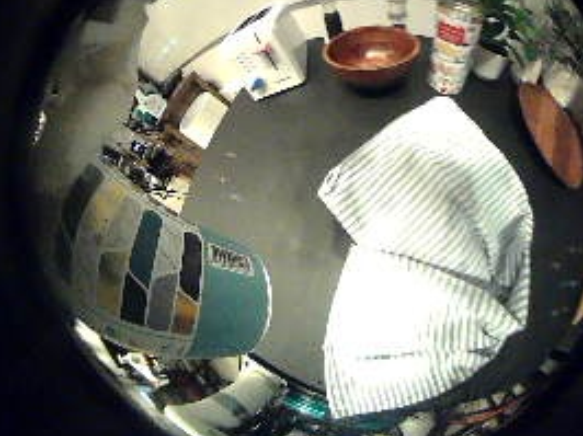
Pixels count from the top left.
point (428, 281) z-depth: 17 cm.
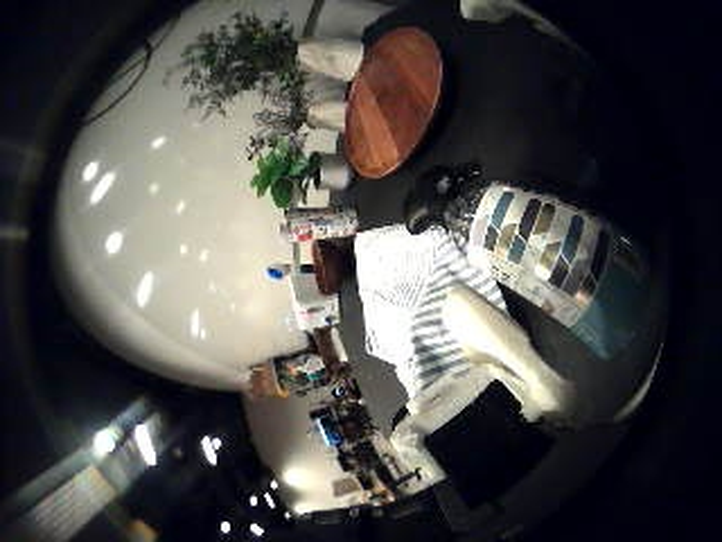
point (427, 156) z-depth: 20 cm.
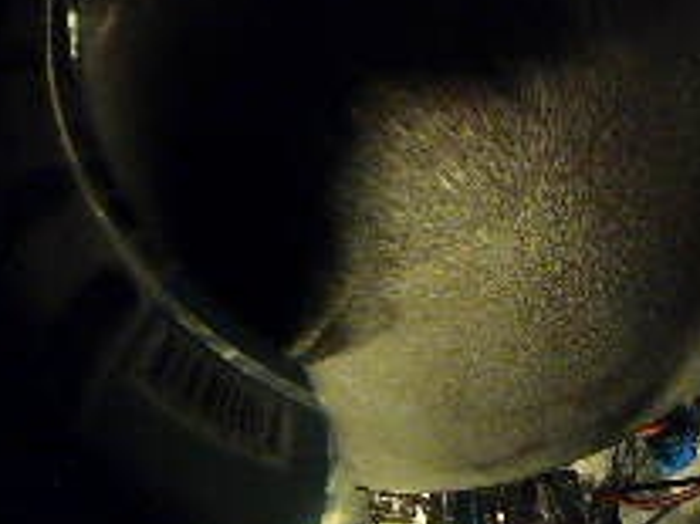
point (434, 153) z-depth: 4 cm.
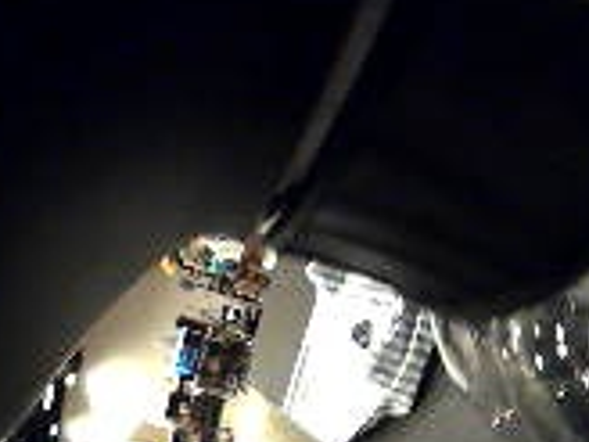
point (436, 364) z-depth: 20 cm.
